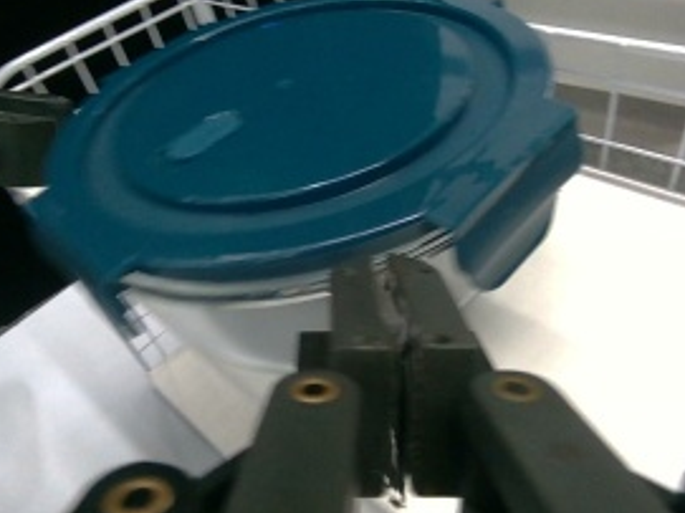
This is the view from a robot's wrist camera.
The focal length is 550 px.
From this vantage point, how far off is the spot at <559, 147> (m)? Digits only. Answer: 0.13
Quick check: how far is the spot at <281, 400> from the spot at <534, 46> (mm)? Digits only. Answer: 130
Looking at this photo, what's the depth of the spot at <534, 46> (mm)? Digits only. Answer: 154
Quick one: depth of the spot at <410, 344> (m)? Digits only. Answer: 0.08
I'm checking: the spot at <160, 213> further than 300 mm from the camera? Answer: no
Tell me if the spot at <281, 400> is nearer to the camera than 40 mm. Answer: no
